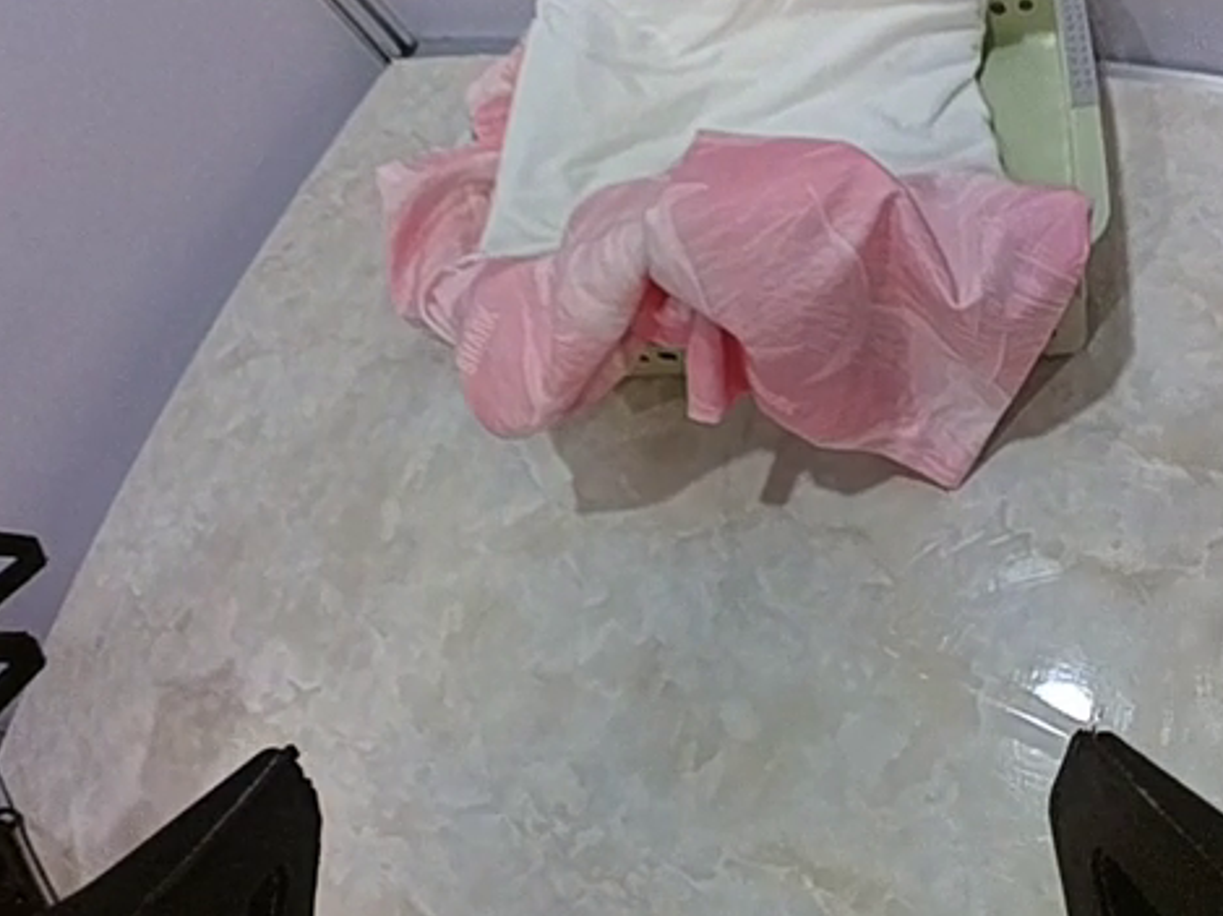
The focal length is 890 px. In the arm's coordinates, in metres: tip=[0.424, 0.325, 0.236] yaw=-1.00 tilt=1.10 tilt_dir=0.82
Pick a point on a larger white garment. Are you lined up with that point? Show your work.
Larger white garment: at (804, 1)
Where the gripper would land if lowered straight down: (977, 841)
Gap right in the image ≈ 0.000 m
Gap up in the image ≈ 0.373 m
Image right, in the arm's axes = (cos(yaw), sin(yaw)) = (cos(-1.00), sin(-1.00)) = (0.540, -0.841)
Image up, in the arm's axes = (-sin(yaw), cos(yaw)) = (0.841, 0.540)
Move = gap right · image right + gap up · image up = 0.000 · (0.540, -0.841) + 0.373 · (0.841, 0.540) = (0.314, 0.201) m
Target = tip + move = (0.424, 0.325) + (0.314, 0.201) = (0.738, 0.526) m
Distance to move = √(0.314² + 0.201²) = 0.373 m
Lined up (within 0.02 m)? 0.373 ≥ 0.02, so no
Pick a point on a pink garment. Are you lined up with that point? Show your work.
Pink garment: at (885, 311)
Where the gripper would land if lowered straight down: (977, 841)
Gap right in the image ≈ 0.008 m (measured parallel to the ground, though from here the point appears left of the landing spot)
Gap up in the image ≈ 0.166 m
Image right, in the arm's axes = (cos(yaw), sin(yaw)) = (cos(-1.00), sin(-1.00)) = (0.540, -0.841)
Image up, in the arm's axes = (-sin(yaw), cos(yaw)) = (0.841, 0.540)
Move = gap right · image right + gap up · image up = 0.008 · (0.540, -0.841) + 0.166 · (0.841, 0.540) = (0.144, 0.083) m
Target = tip + move = (0.424, 0.325) + (0.144, 0.083) = (0.568, 0.408) m
Distance to move = √(0.144² + 0.083²) = 0.166 m
Lined up (within 0.02 m)? 0.166 ≥ 0.02, so no
